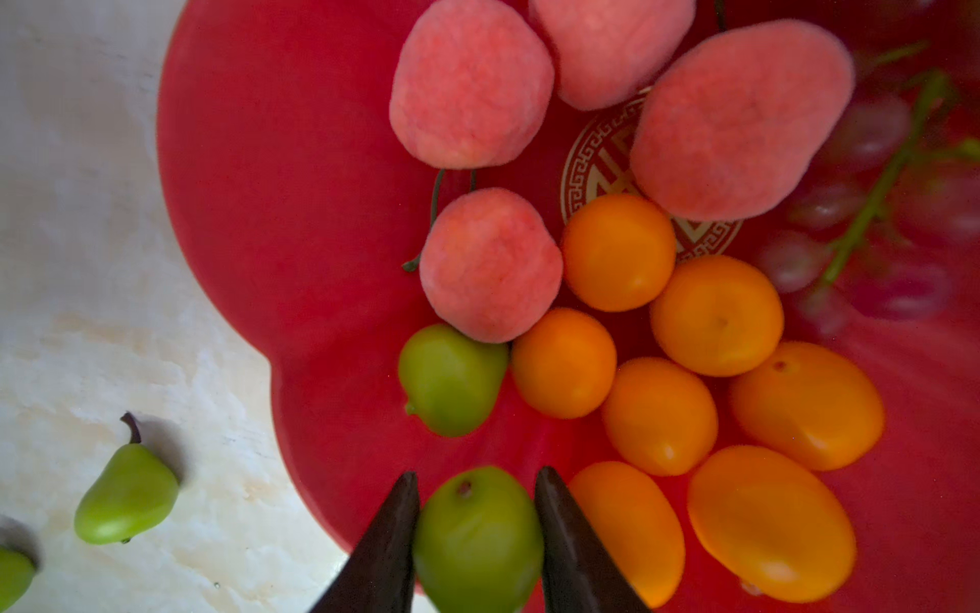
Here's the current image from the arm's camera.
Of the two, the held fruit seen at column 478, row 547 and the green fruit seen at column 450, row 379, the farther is the green fruit.
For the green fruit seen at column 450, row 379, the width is 3.1 centimetres.
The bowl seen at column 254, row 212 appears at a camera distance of 9.1 centimetres.
